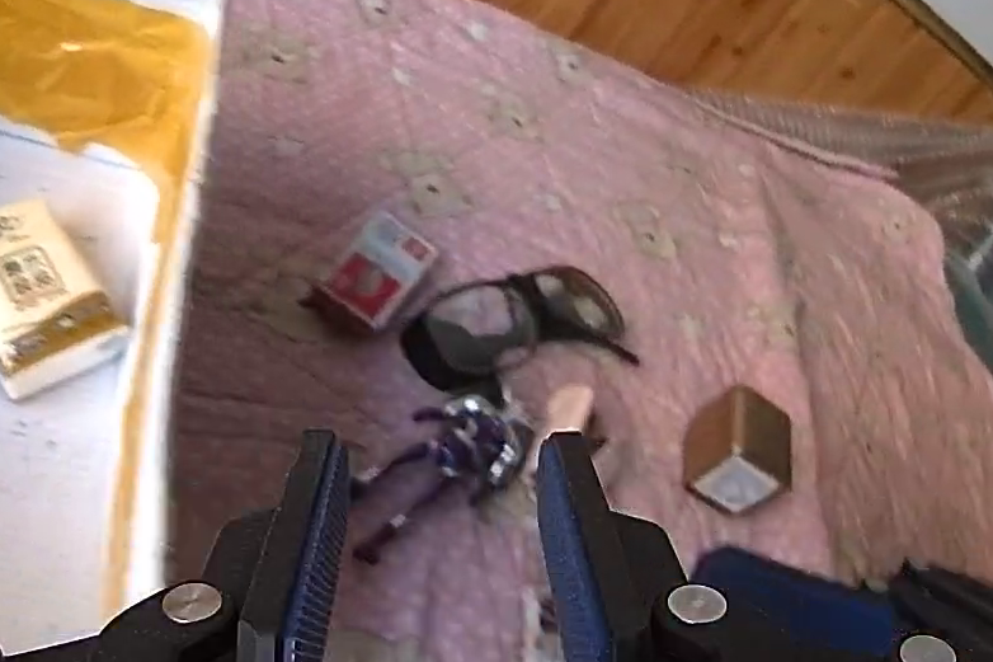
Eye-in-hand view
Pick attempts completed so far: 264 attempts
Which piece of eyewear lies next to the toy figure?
The dark sunglasses
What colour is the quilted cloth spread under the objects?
Pink
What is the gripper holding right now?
Nothing, its jaws are open
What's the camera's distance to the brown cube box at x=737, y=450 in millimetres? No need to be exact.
372
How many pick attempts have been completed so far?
264 attempts
